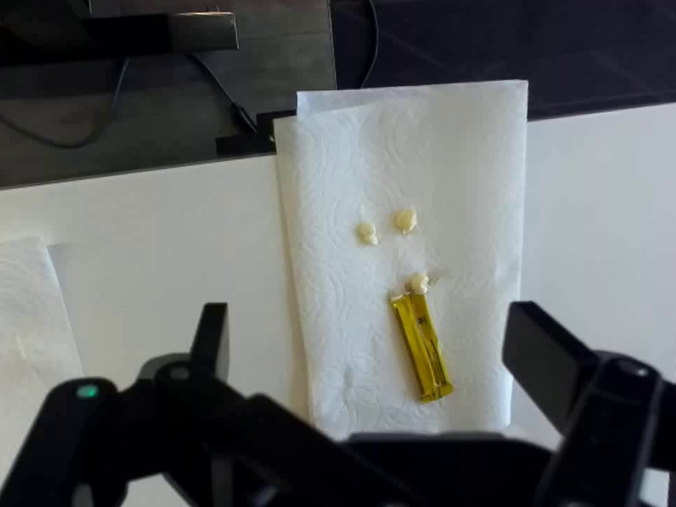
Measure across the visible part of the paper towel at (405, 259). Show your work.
Physical span ≈ 17.9 cm
Edges: (293, 265), (520, 254)
Apparent span = √((520 - 293)² + (265 - 254)²) = 227 px
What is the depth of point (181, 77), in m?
1.109
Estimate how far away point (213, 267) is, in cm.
36.1
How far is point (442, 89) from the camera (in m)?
0.362
